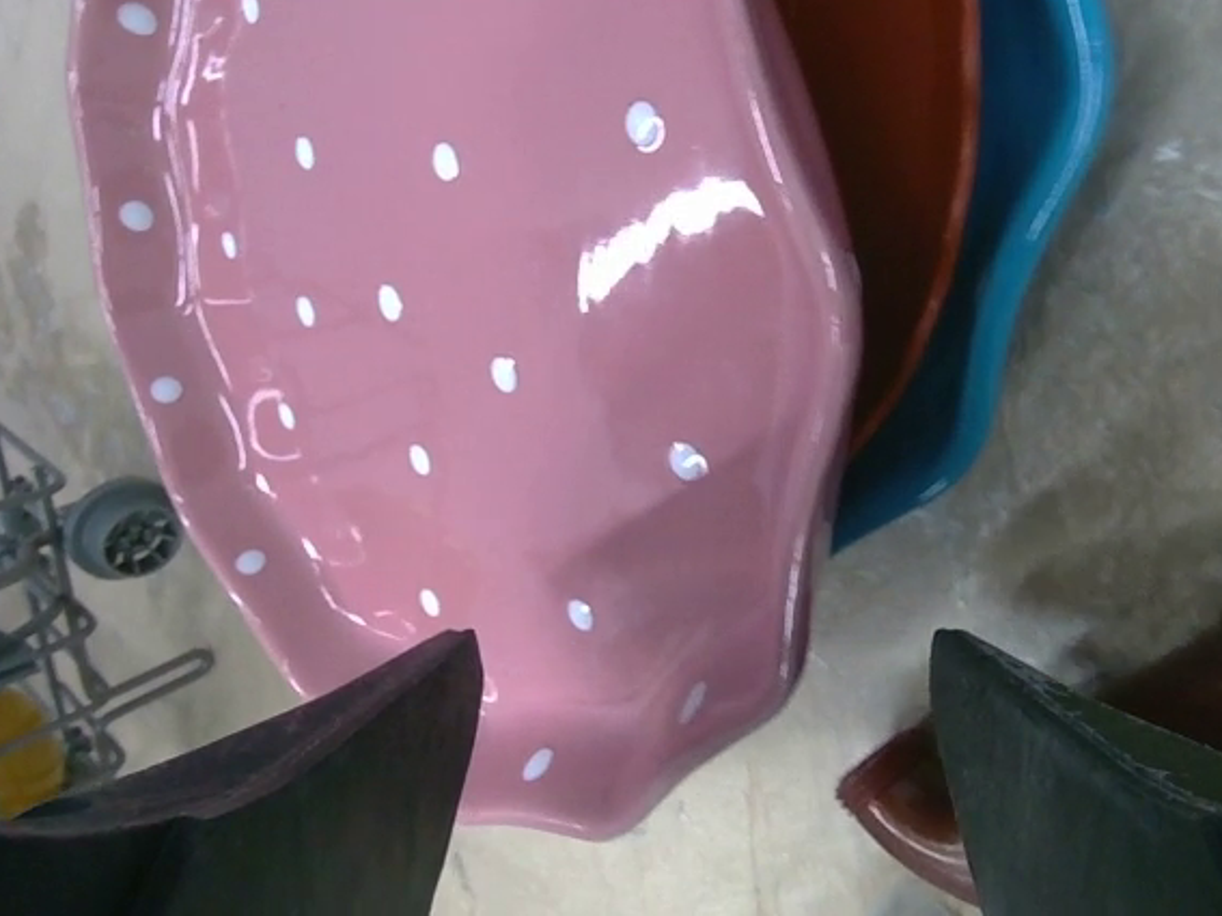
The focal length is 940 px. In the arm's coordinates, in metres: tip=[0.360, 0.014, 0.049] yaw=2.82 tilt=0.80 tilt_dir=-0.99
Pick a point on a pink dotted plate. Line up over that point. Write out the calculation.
Pink dotted plate: at (470, 248)
Going straight down, the gripper lands at: (697, 641)
Gap right in the picture ≈ -0.046 m
Gap up in the picture ≈ 0.057 m
Picture right, in the arm's axes = (cos(yaw), sin(yaw)) = (cos(2.82), sin(2.82)) = (-0.949, 0.316)
Picture up, in the arm's axes = (-sin(yaw), cos(yaw)) = (-0.316, -0.949)
Move = gap right * picture right + gap up * picture up = -0.046 * (-0.949, 0.316) + 0.057 * (-0.316, -0.949) = (0.026, -0.069) m
New position = tip + move = (0.360, 0.014) + (0.026, -0.069) = (0.386, -0.055) m
Distance to move = sqrt(0.026^2 + (-0.069)^2) = 0.074 m
Lined up already (within 0.02 m)? 0.074 >= 0.02, so no
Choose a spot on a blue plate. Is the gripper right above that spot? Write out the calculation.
Blue plate: at (1048, 59)
Going straight down, the gripper lands at: (697, 641)
Gap right in the picture ≈ 0.041 m
Gap up in the picture ≈ 0.084 m
Picture right, in the arm's axes = (cos(yaw), sin(yaw)) = (cos(2.82), sin(2.82)) = (-0.949, 0.316)
Picture up, in the arm's axes = (-sin(yaw), cos(yaw)) = (-0.316, -0.949)
Move = gap right * picture right + gap up * picture up = 0.041 * (-0.949, 0.316) + 0.084 * (-0.316, -0.949) = (-0.065, -0.067) m
New position = tip + move = (0.360, 0.014) + (-0.065, -0.067) = (0.295, -0.053) m
Distance to move = sqrt((-0.065)^2 + (-0.067)^2) = 0.093 m
Lined up (within 0.02 m)? 0.093 >= 0.02, so no
